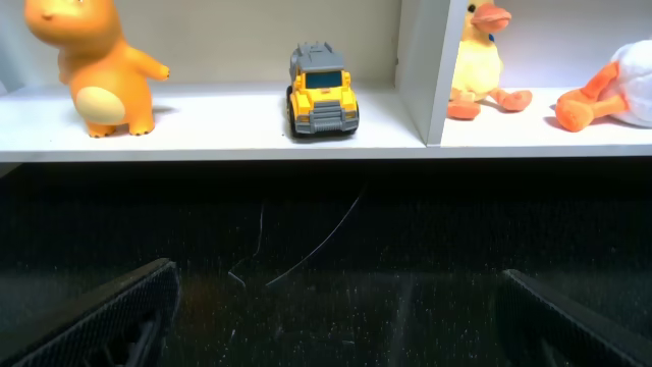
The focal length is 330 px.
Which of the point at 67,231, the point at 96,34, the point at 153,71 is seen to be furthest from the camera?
the point at 67,231

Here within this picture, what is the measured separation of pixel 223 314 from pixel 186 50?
13.55 inches

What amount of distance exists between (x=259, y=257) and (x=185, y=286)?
68 mm

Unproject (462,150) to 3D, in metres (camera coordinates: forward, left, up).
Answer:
(0.290, -0.126, 0.030)

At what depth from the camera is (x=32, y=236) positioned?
347 mm

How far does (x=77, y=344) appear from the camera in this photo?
0.206 feet

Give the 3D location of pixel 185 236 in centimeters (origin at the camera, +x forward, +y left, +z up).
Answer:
(34.0, 13.7, -5.3)

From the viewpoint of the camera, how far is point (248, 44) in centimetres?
42.8

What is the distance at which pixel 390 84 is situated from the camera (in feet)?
1.412

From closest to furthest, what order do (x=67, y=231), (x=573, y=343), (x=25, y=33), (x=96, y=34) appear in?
(x=573, y=343) < (x=96, y=34) < (x=67, y=231) < (x=25, y=33)

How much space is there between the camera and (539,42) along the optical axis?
401mm

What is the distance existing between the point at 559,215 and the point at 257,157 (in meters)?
0.322

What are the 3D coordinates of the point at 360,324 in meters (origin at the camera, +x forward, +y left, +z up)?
(0.250, -0.031, -0.106)

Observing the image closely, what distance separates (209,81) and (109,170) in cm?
18.4

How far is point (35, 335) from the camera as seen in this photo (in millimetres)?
62

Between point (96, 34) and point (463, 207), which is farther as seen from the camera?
point (463, 207)

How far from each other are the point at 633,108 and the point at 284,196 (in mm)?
348

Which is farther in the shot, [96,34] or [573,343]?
[96,34]

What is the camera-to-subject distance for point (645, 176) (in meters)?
0.408

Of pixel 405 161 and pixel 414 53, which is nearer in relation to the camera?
pixel 414 53

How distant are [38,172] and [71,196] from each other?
0.093 meters

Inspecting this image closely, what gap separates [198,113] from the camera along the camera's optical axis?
369 millimetres

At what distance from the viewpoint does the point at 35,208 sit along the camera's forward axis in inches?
15.19
